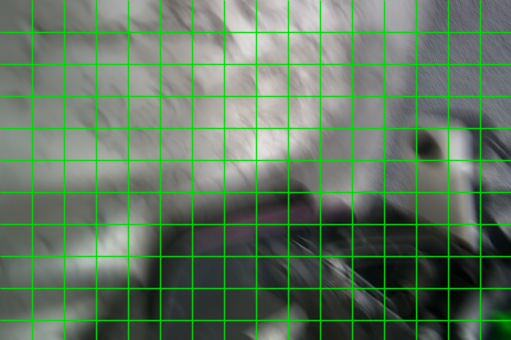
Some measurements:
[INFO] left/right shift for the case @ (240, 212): 1.1 centimeters right.
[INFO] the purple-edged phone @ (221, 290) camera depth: 11.4 centimeters.
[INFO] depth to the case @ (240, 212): 12.7 centimeters.
